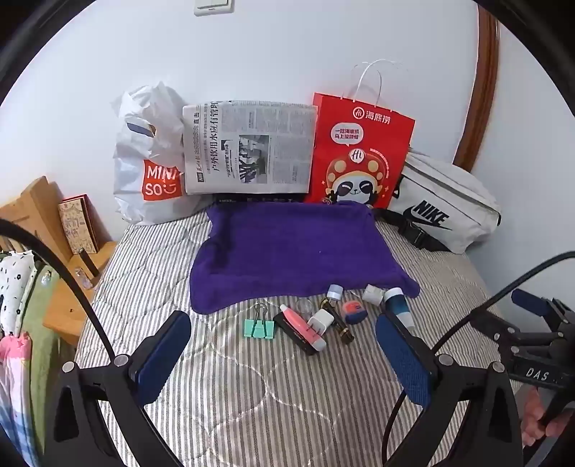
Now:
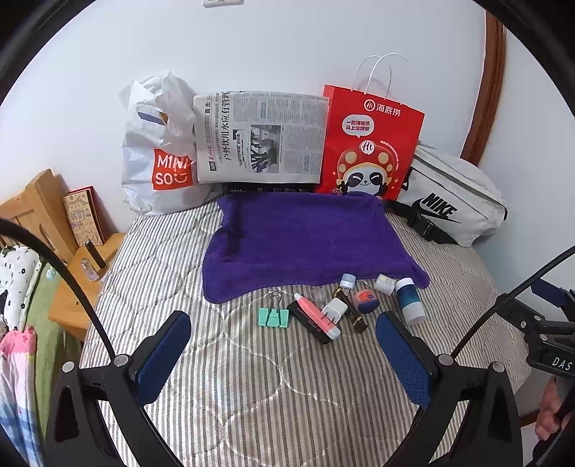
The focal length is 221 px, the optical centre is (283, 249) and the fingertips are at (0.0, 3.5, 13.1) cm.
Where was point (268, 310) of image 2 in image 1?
[254, 322]
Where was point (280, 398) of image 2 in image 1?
[265, 408]
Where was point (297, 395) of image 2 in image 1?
[282, 406]
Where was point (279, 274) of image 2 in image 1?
[266, 286]
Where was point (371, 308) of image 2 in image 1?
[358, 319]
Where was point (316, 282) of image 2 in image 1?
[303, 293]
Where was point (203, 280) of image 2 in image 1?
[190, 291]
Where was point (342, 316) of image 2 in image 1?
[328, 327]
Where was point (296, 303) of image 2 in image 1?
[282, 314]
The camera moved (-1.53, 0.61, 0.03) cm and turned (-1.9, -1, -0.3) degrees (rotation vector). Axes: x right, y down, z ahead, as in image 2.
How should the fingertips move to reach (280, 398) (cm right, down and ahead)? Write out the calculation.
Same point in image 1: (265, 408)
Lens distortion: too large to triangulate
Depth by eye: about 22.7 cm
Right of the camera: about -0.3 cm
Down from the camera: about 18.3 cm
From the fingertips = (right, down, depth) - fingertips = (-0.3, 18.3, 22.7) - (0.0, 3.5, 13.1) = (-0.3, 14.8, 9.6) cm
Is that point where the fingertips would close? no
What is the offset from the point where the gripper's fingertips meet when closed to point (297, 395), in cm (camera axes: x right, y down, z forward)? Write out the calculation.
Same point in image 1: (282, 406)
Lens distortion: too large to triangulate
Depth by eye: about 23.1 cm
Right of the camera: about 1.7 cm
Down from the camera: about 18.1 cm
From the fingertips = (right, down, depth) - fingertips = (1.7, 18.1, 23.1) - (0.0, 3.5, 13.1) = (1.7, 14.6, 10.0) cm
Is that point where the fingertips would close? no
